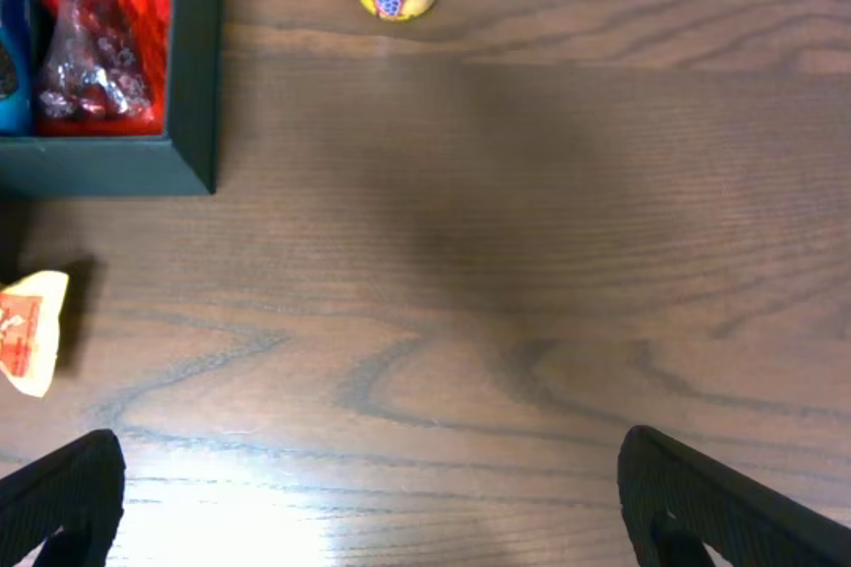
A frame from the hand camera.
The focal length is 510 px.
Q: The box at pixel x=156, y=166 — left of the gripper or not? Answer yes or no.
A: yes
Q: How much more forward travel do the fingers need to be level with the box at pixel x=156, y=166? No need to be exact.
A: 19 centimetres
